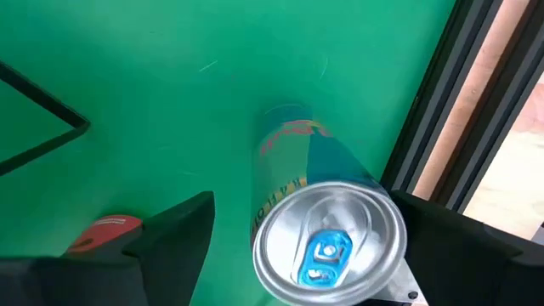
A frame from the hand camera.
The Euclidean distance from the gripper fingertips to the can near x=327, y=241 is 2.2 centimeters.
